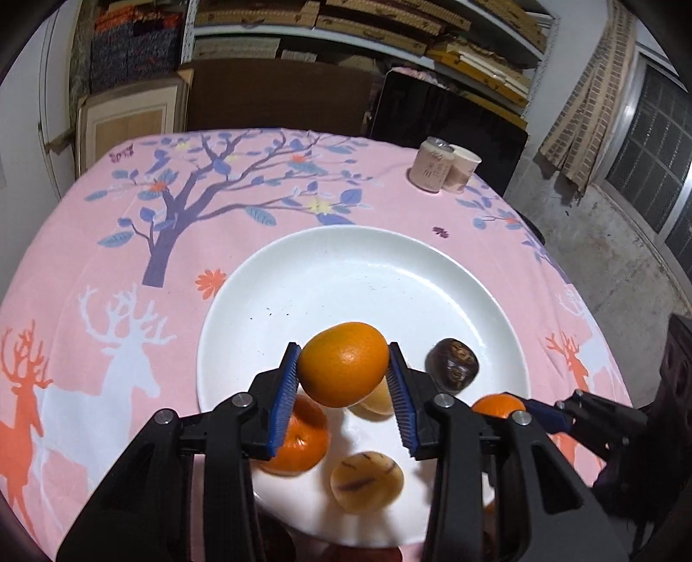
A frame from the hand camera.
Nearer to camera: the surface at [231, 158], or the surface at [371, 264]?

the surface at [371, 264]

Nearer to camera: the surface at [370, 110], or the surface at [325, 243]?

the surface at [325, 243]

Nearer to camera: the surface at [230, 332], or the surface at [339, 245]?

the surface at [230, 332]

Give me the range from the camera to the surface at [161, 217]. [cm]

24.8 cm

Distance from the surface at [371, 264] to the surface at [325, 243]? [cm]

5.0 cm

Next, the distance between the surface at [230, 332] and the surface at [339, 245]. [cm]

12.6 cm

